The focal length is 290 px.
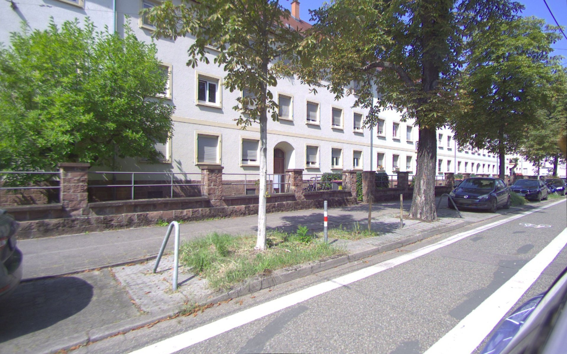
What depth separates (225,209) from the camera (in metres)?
9.35

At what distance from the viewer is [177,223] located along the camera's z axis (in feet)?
26.6

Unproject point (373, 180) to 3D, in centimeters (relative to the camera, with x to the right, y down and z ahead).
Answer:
(478, 33, 1493)

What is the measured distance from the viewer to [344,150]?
2310 centimetres

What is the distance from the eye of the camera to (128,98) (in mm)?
8848

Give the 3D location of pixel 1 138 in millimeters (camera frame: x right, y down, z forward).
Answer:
(-7061, -851, 7450)

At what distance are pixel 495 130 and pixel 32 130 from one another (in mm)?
21982

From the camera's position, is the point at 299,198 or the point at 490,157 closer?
the point at 299,198

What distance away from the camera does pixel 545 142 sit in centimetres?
2308

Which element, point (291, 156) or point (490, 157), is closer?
point (291, 156)

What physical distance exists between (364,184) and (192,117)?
9408 millimetres

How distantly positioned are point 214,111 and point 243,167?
3.42 meters

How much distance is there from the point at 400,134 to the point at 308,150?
506 inches

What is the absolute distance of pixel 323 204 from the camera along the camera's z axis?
12284 mm

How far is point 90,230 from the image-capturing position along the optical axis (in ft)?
22.8

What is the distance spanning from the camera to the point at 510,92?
17.4 meters

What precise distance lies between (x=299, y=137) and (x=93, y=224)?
14.5 m

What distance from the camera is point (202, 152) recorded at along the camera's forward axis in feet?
51.0

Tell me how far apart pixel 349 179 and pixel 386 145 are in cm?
1508

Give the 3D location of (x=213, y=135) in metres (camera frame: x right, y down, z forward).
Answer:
(-3.60, -1.99, 15.94)

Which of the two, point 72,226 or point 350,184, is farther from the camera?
point 350,184

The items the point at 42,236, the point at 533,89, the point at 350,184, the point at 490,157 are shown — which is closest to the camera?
the point at 42,236

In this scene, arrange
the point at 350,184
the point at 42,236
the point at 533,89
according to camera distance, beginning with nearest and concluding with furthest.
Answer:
the point at 42,236 → the point at 350,184 → the point at 533,89
